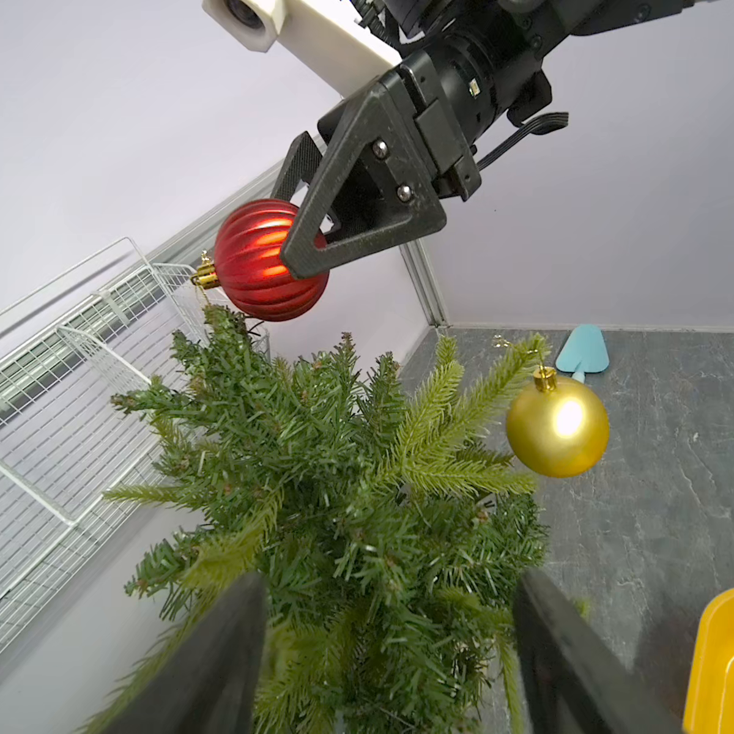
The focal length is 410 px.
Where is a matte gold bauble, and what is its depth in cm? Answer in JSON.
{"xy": [556, 419], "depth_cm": 23.6}
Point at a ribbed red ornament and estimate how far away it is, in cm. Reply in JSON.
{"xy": [259, 284], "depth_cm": 18.8}
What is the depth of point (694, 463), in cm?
46.1
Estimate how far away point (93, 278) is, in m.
0.427
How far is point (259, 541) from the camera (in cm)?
20.4
